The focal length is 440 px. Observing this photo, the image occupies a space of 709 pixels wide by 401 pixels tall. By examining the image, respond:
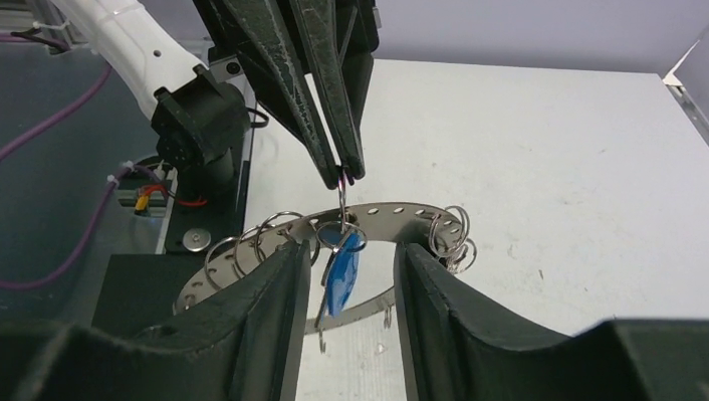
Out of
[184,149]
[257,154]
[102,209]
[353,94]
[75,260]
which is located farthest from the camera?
[257,154]

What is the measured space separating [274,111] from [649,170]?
65.3 centimetres

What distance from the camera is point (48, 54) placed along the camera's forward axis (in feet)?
2.10

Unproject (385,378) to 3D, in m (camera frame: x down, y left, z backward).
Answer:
(0.172, -0.030, -0.421)

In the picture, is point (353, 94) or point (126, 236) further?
point (126, 236)

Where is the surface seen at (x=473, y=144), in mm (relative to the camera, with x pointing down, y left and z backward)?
(-81, -171, -623)

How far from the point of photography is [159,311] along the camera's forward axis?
0.43 metres

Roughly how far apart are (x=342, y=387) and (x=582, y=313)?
0.924 feet

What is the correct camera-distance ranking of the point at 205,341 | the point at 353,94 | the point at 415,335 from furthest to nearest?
the point at 353,94 → the point at 415,335 → the point at 205,341

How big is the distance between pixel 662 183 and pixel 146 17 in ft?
2.27

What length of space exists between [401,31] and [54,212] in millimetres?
548

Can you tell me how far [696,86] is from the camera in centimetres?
75.2

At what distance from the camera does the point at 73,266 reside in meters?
0.45

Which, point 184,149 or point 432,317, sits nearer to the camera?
point 432,317

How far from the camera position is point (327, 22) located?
5.37 inches

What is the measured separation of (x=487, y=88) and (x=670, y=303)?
15.50 inches

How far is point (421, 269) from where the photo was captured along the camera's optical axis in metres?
0.11

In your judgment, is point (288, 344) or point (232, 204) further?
point (232, 204)

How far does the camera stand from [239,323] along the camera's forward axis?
79 millimetres

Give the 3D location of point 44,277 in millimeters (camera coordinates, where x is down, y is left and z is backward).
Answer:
(79, 315, -443)

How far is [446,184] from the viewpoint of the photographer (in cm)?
57.3

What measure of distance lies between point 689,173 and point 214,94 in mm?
676

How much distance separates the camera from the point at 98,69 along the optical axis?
2.072ft
